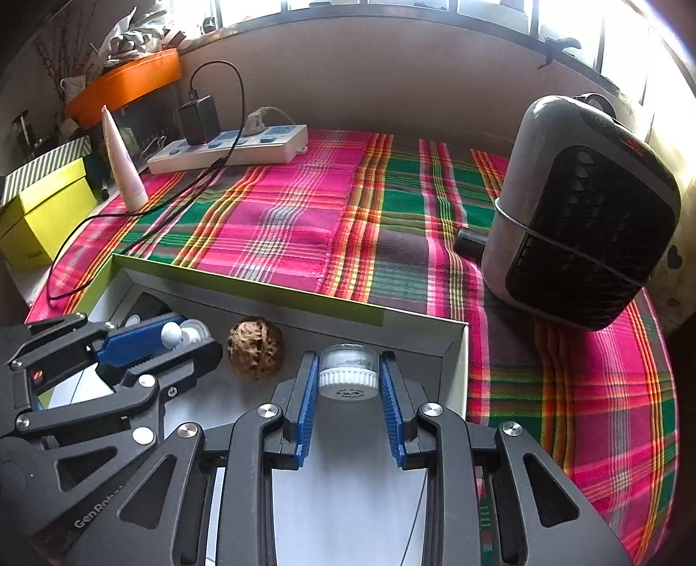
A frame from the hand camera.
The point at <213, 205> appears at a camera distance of 228 mm.
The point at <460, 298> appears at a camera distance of 160 mm.
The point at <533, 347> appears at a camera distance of 134 mm.
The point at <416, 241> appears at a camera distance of 184 mm.
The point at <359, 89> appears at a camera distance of 344 mm.
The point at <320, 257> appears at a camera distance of 182 mm.
